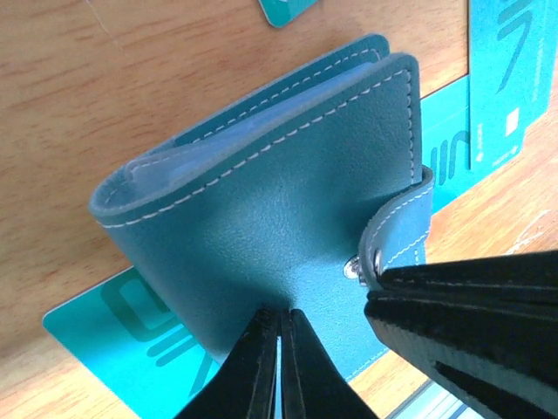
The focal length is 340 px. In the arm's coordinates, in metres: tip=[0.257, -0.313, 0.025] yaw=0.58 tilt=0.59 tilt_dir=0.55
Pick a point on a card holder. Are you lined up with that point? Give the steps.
Card holder: at (250, 211)
Spot straight below the gripper: (251, 295)
Offset right in the image ≈ -0.008 m
Offset up in the image ≈ 0.040 m
Image right, in the arm's axes = (cos(yaw), sin(yaw)) = (cos(0.58), sin(0.58)) = (0.836, 0.548)
Image up, in the arm's axes = (-sin(yaw), cos(yaw)) = (-0.548, 0.836)
Move = offset right × image right + offset up × image up = -0.008 × (0.836, 0.548) + 0.040 × (-0.548, 0.836) = (-0.029, 0.029) m
New position = tip + move = (0.257, -0.313) + (-0.029, 0.029) = (0.228, -0.284) m
Distance to move = √((-0.029)² + 0.029²) = 0.041 m
Lined up (within 0.02 m)? 0.041 ≥ 0.02, so no
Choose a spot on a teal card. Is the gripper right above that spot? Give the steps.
Teal card: at (280, 12)
Spot straight below the gripper: (251, 295)
Offset right in the image ≈ 0.009 m
Offset up in the image ≈ 0.078 m
Image right, in the arm's axes = (cos(yaw), sin(yaw)) = (cos(0.58), sin(0.58)) = (0.836, 0.548)
Image up, in the arm's axes = (-sin(yaw), cos(yaw)) = (-0.548, 0.836)
Move = offset right × image right + offset up × image up = 0.009 × (0.836, 0.548) + 0.078 × (-0.548, 0.836) = (-0.035, 0.070) m
New position = tip + move = (0.257, -0.313) + (-0.035, 0.070) = (0.222, -0.243) m
Distance to move = √((-0.035)² + 0.070²) = 0.078 m
Lined up (within 0.02 m)? 0.078 ≥ 0.02, so no
